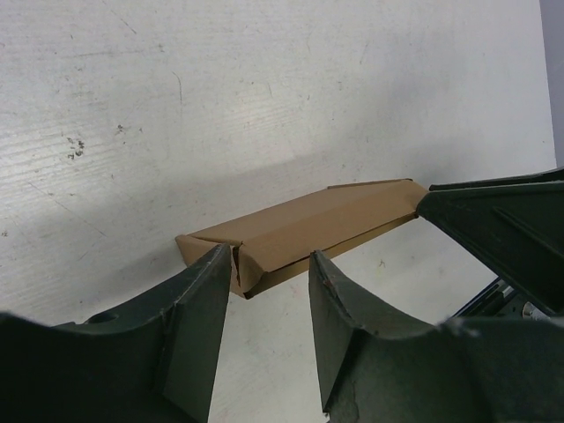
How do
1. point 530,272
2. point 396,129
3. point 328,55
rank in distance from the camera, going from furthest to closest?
point 396,129
point 328,55
point 530,272

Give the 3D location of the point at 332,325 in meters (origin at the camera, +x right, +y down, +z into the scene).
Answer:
(0.012, 0.026, 0.080)

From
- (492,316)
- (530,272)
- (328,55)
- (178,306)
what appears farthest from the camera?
(492,316)

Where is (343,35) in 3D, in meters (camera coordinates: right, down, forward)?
(0.054, -0.153, 0.294)

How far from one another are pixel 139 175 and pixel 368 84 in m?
0.216

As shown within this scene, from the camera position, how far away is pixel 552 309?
150 millimetres

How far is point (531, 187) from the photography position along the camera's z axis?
0.519ft

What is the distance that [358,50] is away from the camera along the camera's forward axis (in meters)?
0.303

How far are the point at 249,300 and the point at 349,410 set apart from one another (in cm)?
18.6

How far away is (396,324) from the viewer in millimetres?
70

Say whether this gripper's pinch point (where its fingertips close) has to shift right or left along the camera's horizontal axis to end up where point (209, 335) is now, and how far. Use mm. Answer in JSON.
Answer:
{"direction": "left", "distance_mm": 18}

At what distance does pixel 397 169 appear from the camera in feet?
1.100

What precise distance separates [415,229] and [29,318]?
1.061ft

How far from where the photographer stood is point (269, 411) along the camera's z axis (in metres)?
0.265

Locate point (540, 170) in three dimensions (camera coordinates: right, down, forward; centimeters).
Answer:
(38.9, -6.7, 51.1)

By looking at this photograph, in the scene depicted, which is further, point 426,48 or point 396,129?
point 426,48

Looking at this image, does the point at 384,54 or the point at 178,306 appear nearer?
the point at 178,306

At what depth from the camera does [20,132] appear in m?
0.177

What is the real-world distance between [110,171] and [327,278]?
15.4 cm

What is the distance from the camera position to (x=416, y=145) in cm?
35.0

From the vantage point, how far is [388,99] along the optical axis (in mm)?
325

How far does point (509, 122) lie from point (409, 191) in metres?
0.356

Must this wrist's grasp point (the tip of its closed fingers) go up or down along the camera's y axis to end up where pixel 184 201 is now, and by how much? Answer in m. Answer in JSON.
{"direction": "up", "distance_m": 0.026}

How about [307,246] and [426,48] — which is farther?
[426,48]

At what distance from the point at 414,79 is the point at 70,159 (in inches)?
12.36

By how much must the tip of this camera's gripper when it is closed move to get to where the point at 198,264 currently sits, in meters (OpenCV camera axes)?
(-0.023, 0.000, -0.032)

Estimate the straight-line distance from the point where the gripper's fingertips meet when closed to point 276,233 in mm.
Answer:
22
